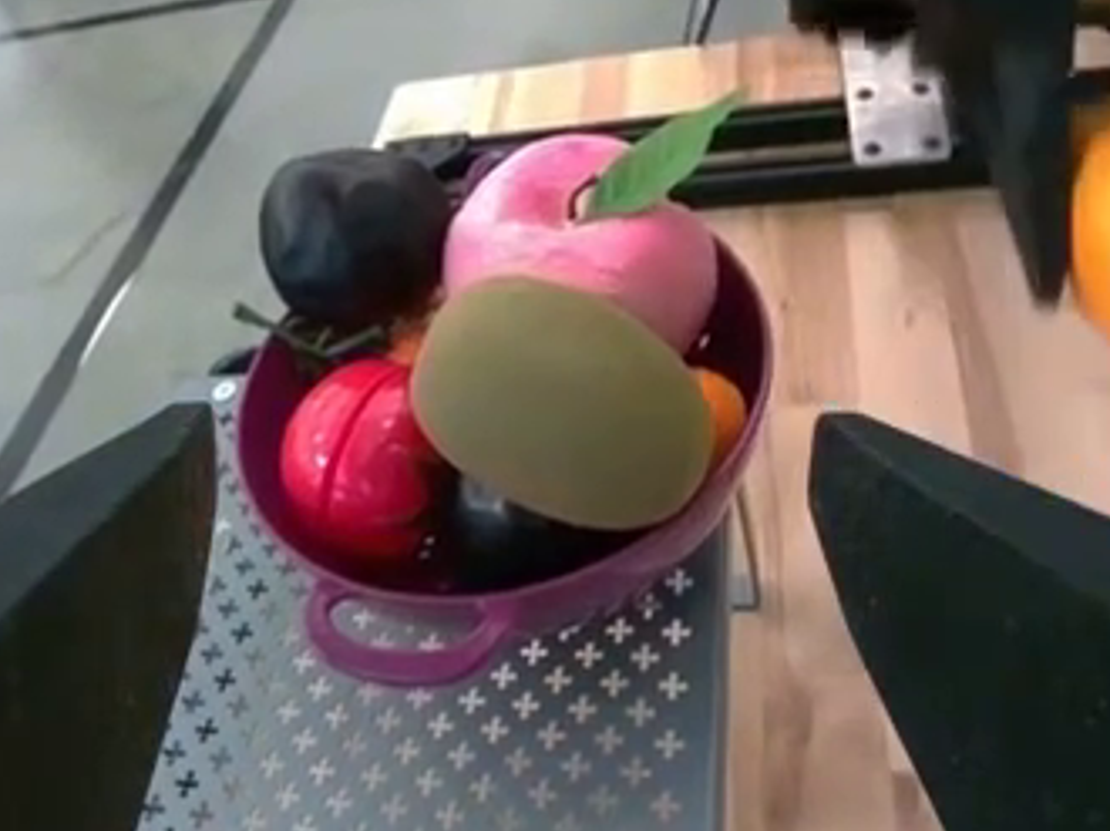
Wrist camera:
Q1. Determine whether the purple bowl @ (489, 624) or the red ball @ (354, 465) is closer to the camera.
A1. The purple bowl, by the look of it.

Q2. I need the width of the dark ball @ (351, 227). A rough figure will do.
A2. About 5 centimetres across.

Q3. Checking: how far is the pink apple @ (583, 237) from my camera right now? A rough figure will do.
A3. I'd say 28 centimetres.

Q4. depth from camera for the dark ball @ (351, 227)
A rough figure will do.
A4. Somewhere near 30 centimetres.

